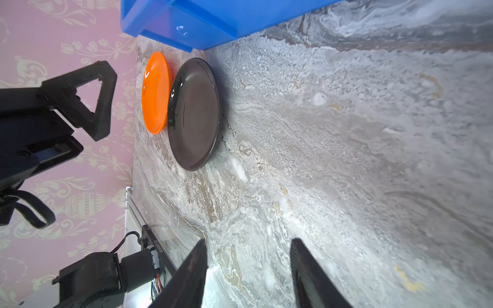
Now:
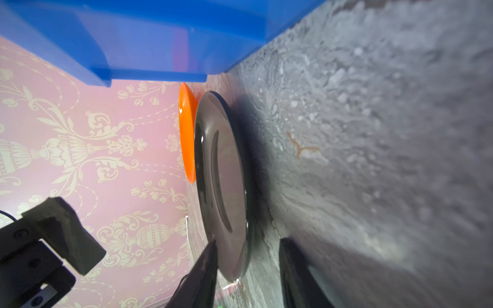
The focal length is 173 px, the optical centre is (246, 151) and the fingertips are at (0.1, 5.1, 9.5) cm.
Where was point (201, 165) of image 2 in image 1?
[174, 108]
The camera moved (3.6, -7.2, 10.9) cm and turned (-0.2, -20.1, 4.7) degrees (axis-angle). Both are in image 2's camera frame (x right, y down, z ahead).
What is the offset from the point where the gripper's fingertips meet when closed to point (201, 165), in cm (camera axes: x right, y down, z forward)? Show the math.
Match in image 1: (174, 108)
Lens distortion: small, but non-square pixels can throw off triangulation
Depth ≈ 20.8 cm
Right of the camera = (x - centre x) · depth / focal length = (201 - 246) · 20.8 / 173 = -5.4 cm
Down from the camera = (y - centre y) · depth / focal length = (165 - 151) · 20.8 / 173 = 1.7 cm
From the fingertips = (right, down, depth) - fingertips = (-5.4, 1.7, 20.8) - (0.1, 5.1, 9.5) = (-5.5, -3.4, 11.3) cm
Between the fingers? no
